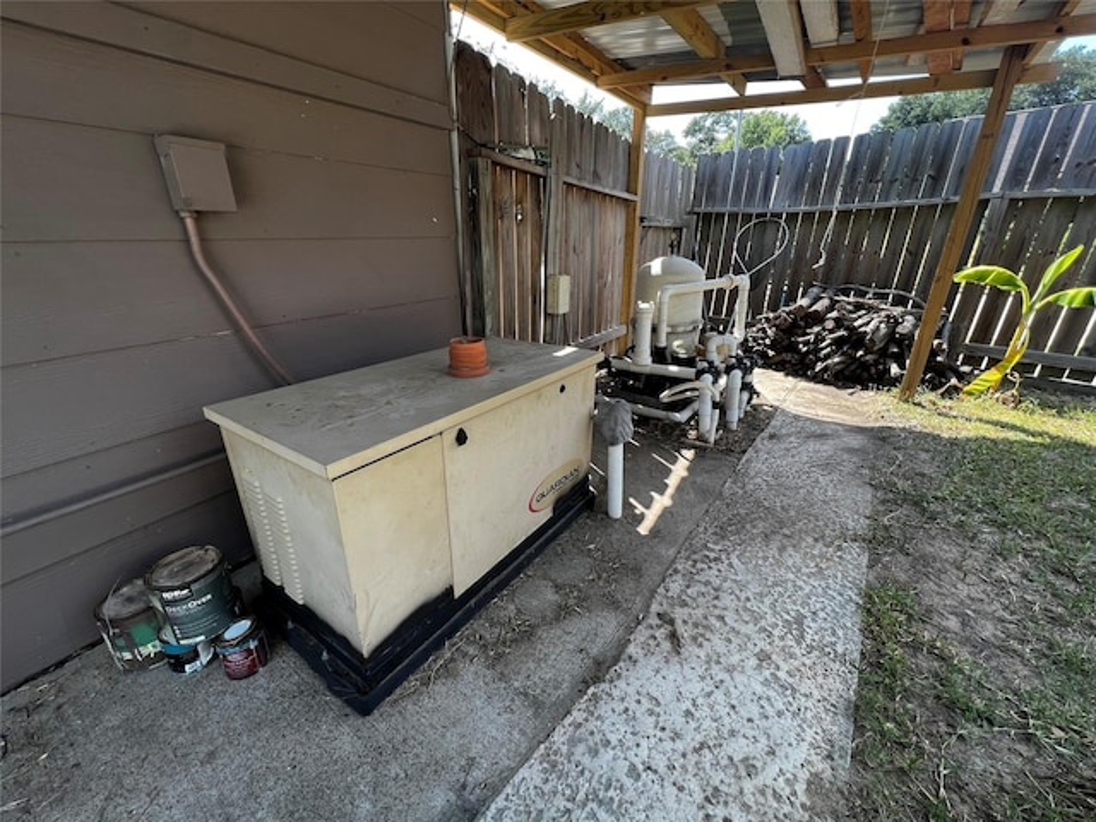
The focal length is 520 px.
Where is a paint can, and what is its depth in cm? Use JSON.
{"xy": [131, 627], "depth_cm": 110.8}
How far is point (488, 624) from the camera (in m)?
1.285
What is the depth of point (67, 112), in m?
1.012
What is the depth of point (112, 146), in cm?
106.1
